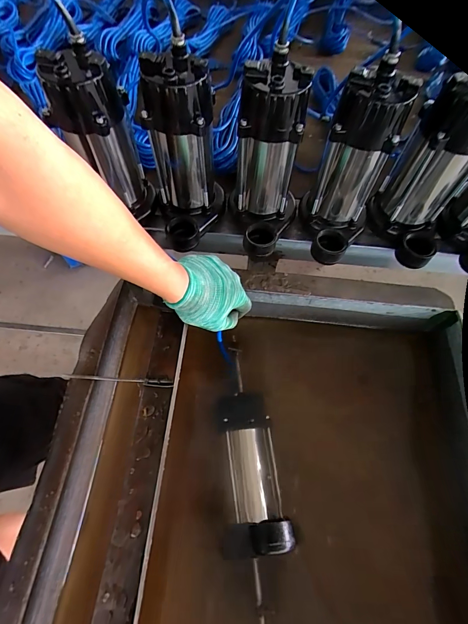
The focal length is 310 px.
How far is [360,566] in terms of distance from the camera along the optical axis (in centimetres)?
48.3

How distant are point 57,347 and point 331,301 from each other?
1194mm

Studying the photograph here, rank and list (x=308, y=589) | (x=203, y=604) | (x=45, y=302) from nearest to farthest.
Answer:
(x=203, y=604), (x=308, y=589), (x=45, y=302)

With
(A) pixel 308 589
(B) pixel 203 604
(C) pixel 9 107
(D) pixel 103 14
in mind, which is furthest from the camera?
(D) pixel 103 14

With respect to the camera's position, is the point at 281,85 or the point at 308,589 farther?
the point at 308,589

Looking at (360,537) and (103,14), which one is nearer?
(360,537)

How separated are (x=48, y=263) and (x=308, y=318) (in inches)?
55.05

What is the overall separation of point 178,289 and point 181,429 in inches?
12.15

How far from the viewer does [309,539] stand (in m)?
0.524

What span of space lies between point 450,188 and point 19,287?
1.663 meters

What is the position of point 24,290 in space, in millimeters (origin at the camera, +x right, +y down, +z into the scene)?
(-977, -102, 1461)

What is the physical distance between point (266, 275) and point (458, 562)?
496mm

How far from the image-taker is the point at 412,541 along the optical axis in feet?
1.564

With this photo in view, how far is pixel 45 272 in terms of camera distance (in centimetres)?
149.7

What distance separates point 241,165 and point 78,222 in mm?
305

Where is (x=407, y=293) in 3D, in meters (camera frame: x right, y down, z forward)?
(0.292, -0.030, 0.528)

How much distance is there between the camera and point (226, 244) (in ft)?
1.954

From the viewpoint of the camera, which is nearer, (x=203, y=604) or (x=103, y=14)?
(x=203, y=604)

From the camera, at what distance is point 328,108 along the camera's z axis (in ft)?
1.919

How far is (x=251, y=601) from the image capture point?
41.1 centimetres

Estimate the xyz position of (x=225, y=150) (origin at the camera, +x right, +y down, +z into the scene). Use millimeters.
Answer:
(-16, -320, 620)

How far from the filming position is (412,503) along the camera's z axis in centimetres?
49.8

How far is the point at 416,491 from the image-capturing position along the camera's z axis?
500mm
